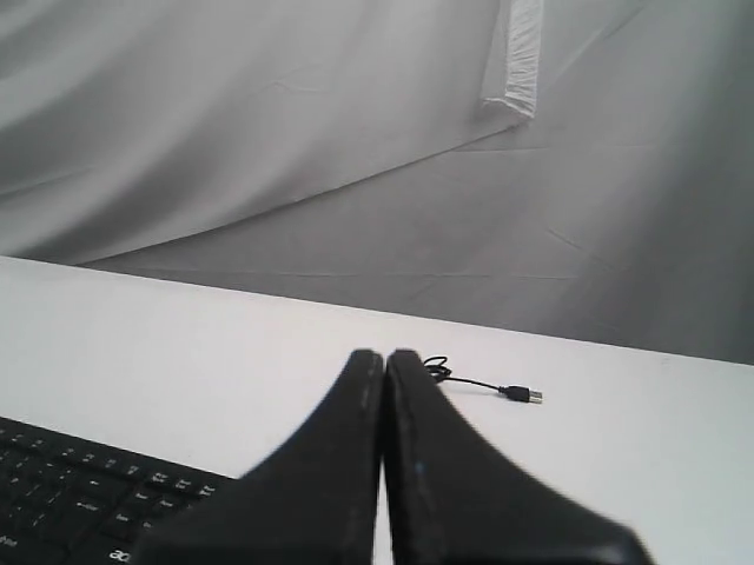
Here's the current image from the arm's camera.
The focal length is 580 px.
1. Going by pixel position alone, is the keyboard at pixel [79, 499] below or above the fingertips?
The keyboard at pixel [79, 499] appears below the fingertips in the photo.
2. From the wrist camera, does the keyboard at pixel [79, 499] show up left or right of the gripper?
Should be left.
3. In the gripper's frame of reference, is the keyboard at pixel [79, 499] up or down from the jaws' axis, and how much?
It's 8.0 in down.
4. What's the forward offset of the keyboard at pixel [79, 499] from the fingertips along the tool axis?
I'd say 8.0 in.
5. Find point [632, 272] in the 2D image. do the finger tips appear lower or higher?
The finger tips are lower in the 2D image.
